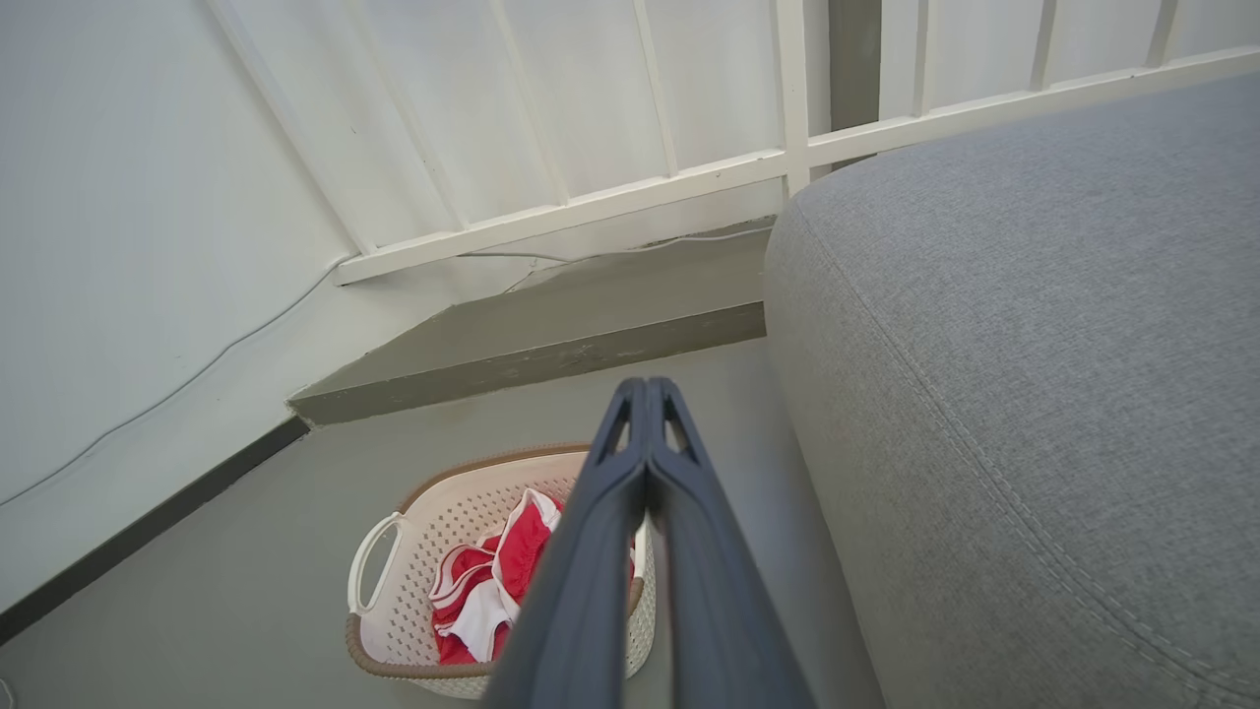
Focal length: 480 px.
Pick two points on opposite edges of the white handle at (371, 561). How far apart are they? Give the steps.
Actual size ≈ 9.7 cm
Edge pixels: (351, 611), (391, 514)
Apparent size = √((391 - 351)² + (611 - 514)²) = 105 px
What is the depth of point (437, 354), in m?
0.914
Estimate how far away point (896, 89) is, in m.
0.879
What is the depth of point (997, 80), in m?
0.736
